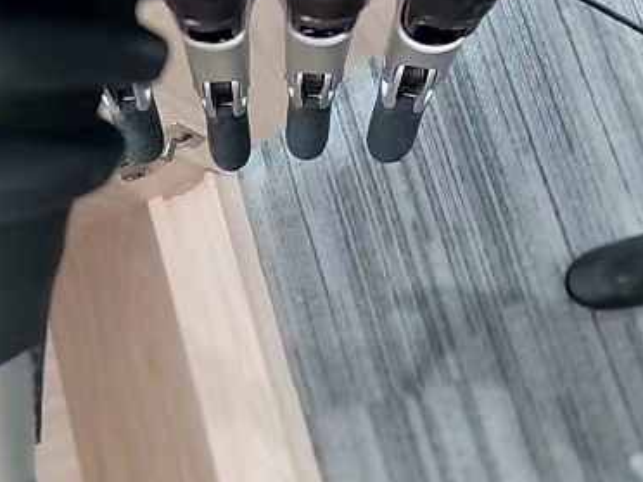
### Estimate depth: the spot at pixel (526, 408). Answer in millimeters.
623mm

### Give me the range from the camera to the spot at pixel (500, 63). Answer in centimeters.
67.2cm

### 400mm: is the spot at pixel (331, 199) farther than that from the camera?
yes

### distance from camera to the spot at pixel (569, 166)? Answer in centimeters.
64.1cm

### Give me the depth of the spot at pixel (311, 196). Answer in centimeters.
72.0cm

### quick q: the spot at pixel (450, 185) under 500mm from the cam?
no

